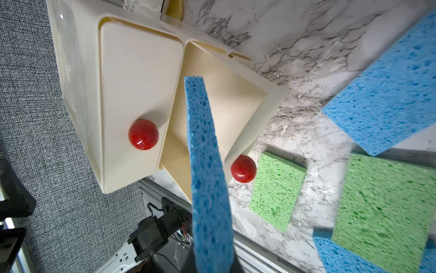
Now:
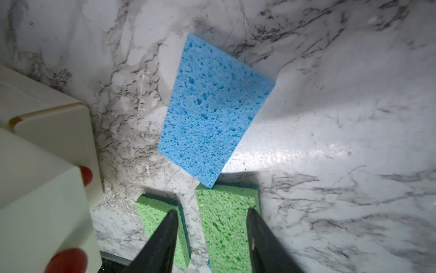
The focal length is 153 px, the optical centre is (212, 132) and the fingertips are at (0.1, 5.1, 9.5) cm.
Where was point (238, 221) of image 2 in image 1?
[404, 195]
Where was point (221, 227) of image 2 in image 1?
[369, 197]
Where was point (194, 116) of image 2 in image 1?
[397, 81]
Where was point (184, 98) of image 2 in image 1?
[395, 62]
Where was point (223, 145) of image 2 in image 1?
[424, 114]
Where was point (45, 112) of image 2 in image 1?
[240, 57]
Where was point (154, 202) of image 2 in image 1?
[281, 159]
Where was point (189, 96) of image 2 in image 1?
[404, 61]
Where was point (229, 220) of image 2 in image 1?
[388, 192]
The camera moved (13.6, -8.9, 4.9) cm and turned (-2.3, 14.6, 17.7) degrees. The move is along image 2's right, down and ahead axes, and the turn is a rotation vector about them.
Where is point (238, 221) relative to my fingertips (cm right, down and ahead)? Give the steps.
Match in image 1: (404, 195)
Lens distortion: small
With the camera's turn undone = (404, 195) rotated by (2.3, -14.6, -17.7) degrees = (332, 133)
Shift in x = 332 - 238 = 94 px
Pixels from centre = 332 - 212 = 120 px
Depth = (focal length × move right - pixels from centre × move ahead) / shift = (153 × 13.6 - 120 × 4.9) / 94 = (2080.8 - 588) / 94 = 1492.8 / 94 = 15.9 cm
Right of the camera ≈ 2.8 cm
Down from the camera ≈ 8.6 cm
From the fingertips = (right, down, depth) - fingertips = (2.8, 8.6, 15.9) - (0.1, 5.1, 9.5) = (2.7, 3.5, 6.4) cm
Between the fingers? no
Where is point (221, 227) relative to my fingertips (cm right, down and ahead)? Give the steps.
Match in image 1: (369, 197)
Lens distortion: small
With the camera's turn undone = (369, 197) rotated by (2.3, -14.6, -17.7) degrees = (312, 143)
Shift in x = 312 - 221 = 91 px
Pixels from centre = 312 - 212 = 100 px
Depth = (focal length × move right - pixels from centre × move ahead) / shift = (153 × 13.6 - 100 × 4.9) / 91 = (2080.8 - 490) / 91 = 1590.8 / 91 = 17.5 cm
Right of the camera ≈ 1.0 cm
Down from the camera ≈ 10.2 cm
From the fingertips = (right, down, depth) - fingertips = (1.0, 10.2, 17.5) - (0.1, 5.1, 9.5) = (0.9, 5.1, 8.0) cm
Between the fingers? no
